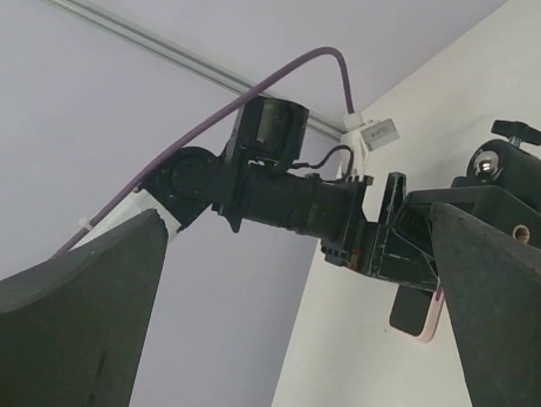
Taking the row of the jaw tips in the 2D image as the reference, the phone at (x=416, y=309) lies below it.
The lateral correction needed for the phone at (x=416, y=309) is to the right.
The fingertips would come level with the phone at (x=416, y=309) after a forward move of 10.7 centimetres.
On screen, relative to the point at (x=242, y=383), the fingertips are higher.
